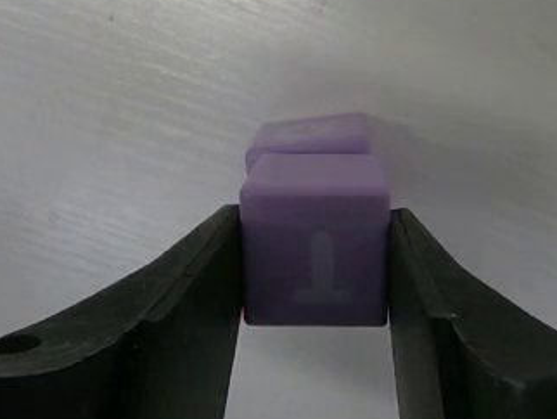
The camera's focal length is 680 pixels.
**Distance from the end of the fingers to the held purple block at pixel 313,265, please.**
Estimated at 16 millimeters.

